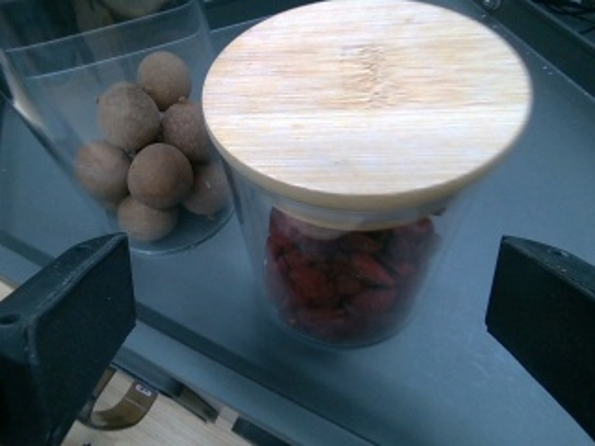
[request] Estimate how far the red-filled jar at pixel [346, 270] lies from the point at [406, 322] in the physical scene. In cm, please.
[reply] 5.2
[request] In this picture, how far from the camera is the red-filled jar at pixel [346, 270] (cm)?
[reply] 9.8
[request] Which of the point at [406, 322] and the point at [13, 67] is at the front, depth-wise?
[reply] point at [13, 67]
